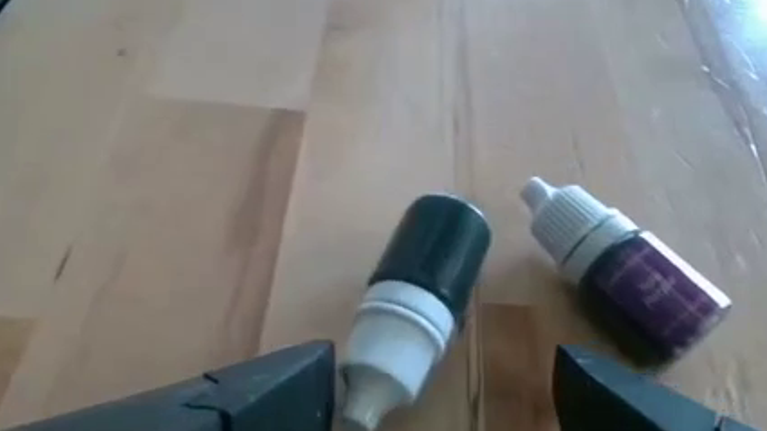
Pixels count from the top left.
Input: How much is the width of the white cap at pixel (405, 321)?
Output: 16 mm
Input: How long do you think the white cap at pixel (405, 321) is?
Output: 27 mm
